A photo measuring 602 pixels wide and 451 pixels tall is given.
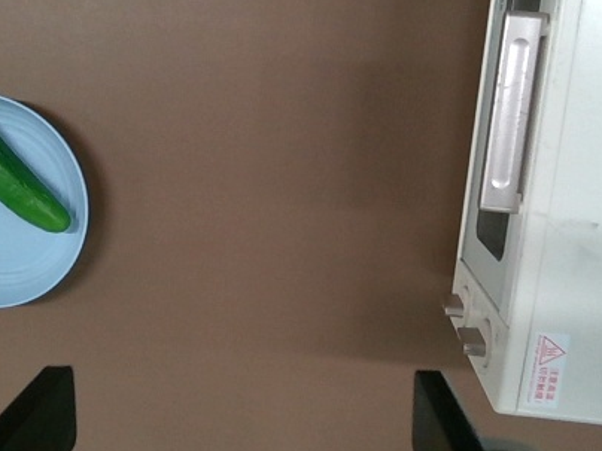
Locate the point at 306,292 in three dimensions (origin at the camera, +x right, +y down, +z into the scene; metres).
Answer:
(0.005, 0.070, 0.617)

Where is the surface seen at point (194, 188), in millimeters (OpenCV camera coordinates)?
(-111, -39, 594)

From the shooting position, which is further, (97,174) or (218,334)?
(218,334)

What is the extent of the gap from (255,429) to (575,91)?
488 millimetres

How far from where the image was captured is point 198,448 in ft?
2.193

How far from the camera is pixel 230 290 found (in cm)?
62.1

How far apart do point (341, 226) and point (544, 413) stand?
0.851 feet

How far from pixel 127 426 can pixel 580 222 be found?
20.79 inches

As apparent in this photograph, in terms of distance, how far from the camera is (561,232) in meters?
0.378

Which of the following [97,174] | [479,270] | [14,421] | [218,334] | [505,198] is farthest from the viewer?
[218,334]

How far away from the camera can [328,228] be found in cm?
59.9

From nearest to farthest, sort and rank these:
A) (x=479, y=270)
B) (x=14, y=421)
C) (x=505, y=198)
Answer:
(x=14, y=421) → (x=505, y=198) → (x=479, y=270)

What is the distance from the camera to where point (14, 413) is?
0.386ft

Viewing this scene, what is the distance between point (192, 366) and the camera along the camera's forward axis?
644 mm

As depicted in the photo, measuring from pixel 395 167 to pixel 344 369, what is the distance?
22.7 centimetres

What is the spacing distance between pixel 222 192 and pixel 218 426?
26.7 centimetres

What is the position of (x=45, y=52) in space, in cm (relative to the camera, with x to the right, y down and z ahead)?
(-26.1, -17.6, 56.5)

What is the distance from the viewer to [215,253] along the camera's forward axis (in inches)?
24.06

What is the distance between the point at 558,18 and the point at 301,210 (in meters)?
0.316

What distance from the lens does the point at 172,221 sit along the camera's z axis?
1.982 feet

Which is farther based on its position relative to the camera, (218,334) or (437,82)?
(218,334)

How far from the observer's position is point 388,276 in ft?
1.997

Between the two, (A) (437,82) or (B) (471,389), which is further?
(B) (471,389)
